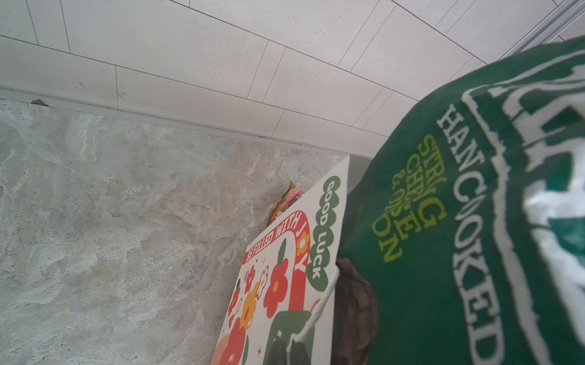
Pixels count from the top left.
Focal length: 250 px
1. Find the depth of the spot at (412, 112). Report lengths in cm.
11.9cm.
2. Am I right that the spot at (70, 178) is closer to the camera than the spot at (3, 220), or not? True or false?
False.
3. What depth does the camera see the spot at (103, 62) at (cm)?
42.1cm.
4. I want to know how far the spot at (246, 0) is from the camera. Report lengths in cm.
41.3cm.
